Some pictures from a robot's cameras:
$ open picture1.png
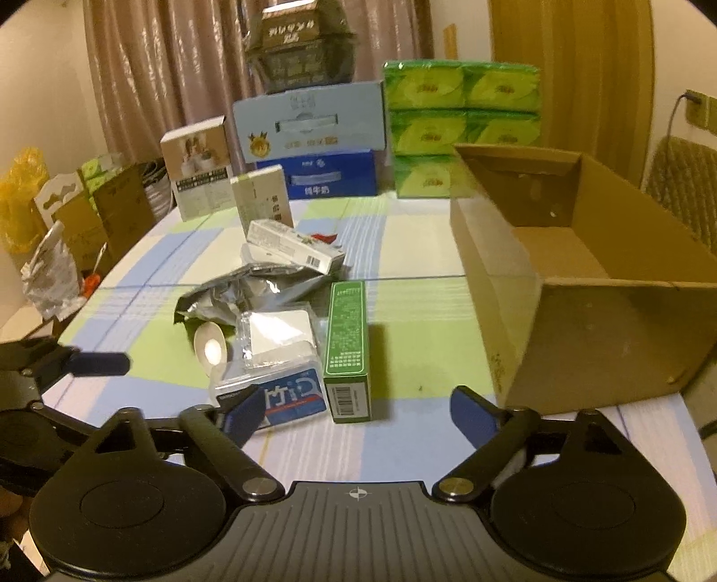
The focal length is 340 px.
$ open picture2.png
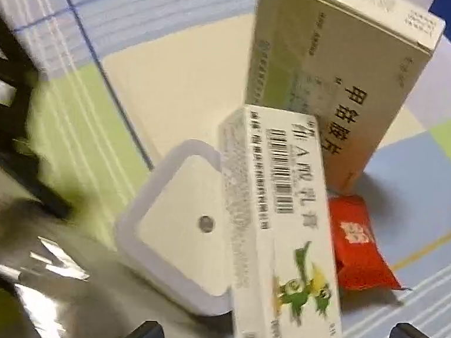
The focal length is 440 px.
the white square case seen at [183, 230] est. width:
4.7 cm
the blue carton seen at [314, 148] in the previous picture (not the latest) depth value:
56.3 cm
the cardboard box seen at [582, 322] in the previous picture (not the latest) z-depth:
17.0 cm
